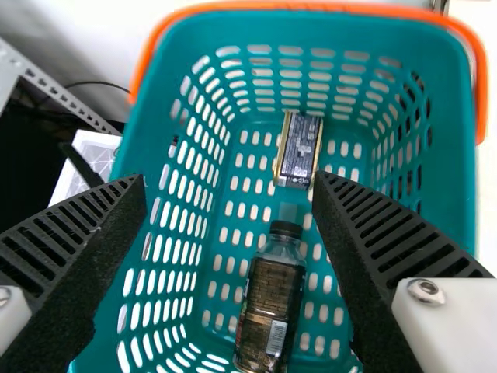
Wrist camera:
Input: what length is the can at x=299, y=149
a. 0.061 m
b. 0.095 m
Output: b. 0.095 m
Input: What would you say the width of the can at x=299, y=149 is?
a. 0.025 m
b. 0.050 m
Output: b. 0.050 m
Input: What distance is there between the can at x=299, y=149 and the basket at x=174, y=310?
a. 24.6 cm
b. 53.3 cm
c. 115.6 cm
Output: a. 24.6 cm
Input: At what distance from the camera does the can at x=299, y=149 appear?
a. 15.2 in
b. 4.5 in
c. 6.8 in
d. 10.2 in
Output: a. 15.2 in
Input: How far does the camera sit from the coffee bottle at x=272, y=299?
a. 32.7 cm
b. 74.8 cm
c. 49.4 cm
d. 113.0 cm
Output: a. 32.7 cm
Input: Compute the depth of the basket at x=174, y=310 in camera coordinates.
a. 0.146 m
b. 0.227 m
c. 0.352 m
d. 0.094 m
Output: c. 0.352 m
